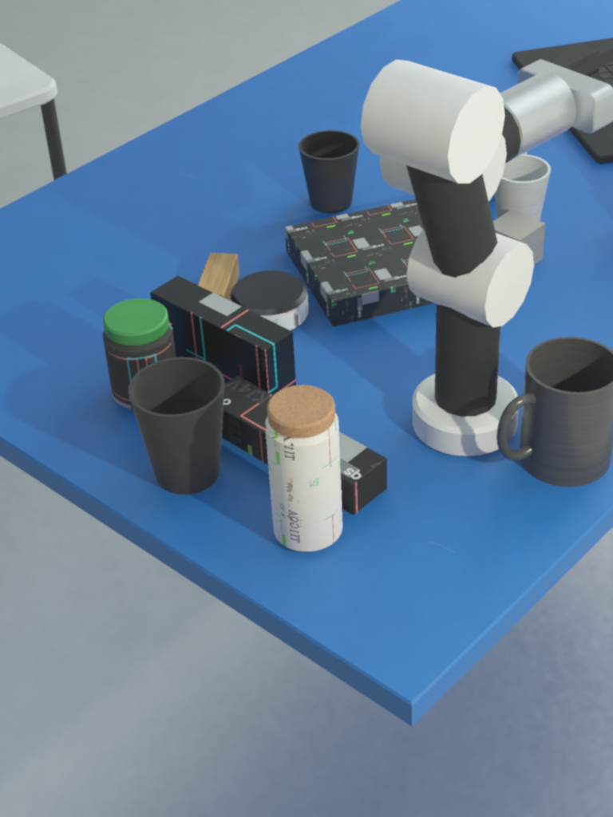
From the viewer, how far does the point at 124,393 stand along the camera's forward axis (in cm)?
141.8

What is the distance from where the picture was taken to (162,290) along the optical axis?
57.34 inches

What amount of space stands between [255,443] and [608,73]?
0.916 metres

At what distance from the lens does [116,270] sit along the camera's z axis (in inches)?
64.66

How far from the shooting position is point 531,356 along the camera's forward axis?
51.17 inches

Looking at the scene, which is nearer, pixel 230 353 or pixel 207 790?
pixel 230 353

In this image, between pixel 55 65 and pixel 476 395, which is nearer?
pixel 476 395

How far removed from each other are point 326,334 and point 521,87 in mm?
355

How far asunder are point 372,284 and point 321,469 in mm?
388

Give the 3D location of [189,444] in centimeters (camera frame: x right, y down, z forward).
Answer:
(-10.7, 3.3, 128.3)

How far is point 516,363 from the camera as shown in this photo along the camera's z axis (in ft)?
4.820

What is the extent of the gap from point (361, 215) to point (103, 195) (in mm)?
351

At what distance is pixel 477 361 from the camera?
4.292 ft

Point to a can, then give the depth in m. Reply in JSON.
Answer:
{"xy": [273, 297], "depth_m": 1.522}

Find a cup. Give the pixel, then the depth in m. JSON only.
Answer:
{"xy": [330, 169], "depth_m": 1.671}

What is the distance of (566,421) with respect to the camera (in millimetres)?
1269

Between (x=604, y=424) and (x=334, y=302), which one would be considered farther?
(x=334, y=302)

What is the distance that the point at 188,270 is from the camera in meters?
1.636

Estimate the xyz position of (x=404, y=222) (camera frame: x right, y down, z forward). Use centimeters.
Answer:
(11.4, -21.8, 163.2)
